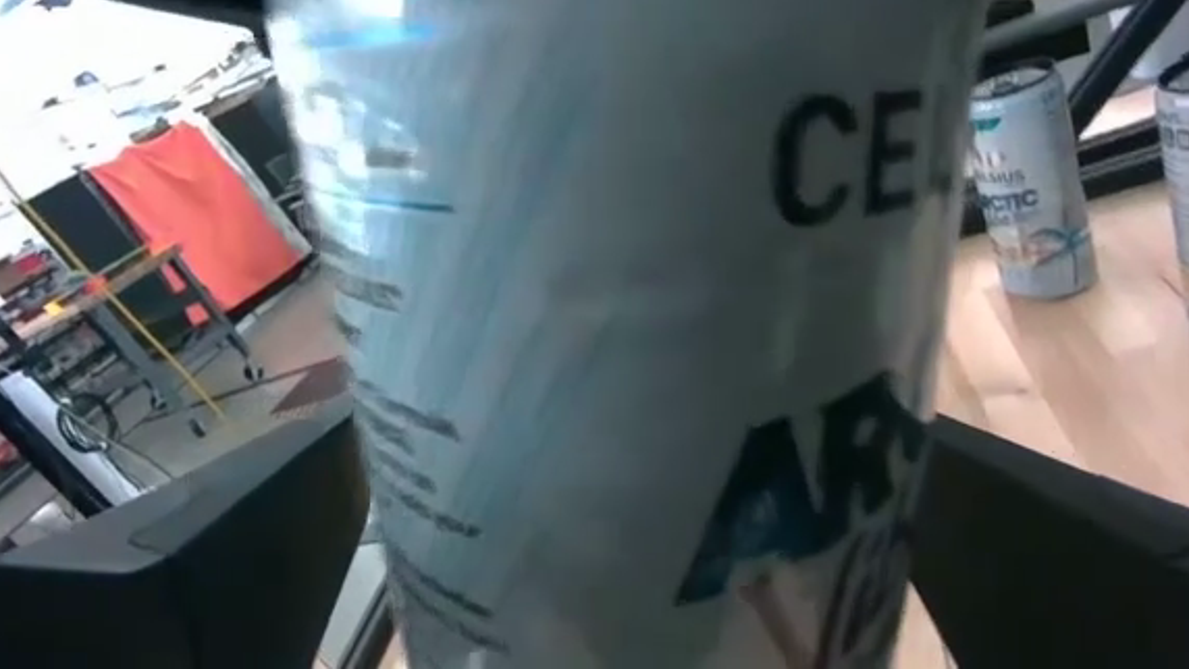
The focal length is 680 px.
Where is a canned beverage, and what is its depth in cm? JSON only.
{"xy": [1021, 156], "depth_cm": 42.1}
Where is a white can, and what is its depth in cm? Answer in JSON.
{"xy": [632, 140], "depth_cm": 4.2}
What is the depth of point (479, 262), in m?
0.046
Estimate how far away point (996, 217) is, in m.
0.457
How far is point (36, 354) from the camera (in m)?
2.796
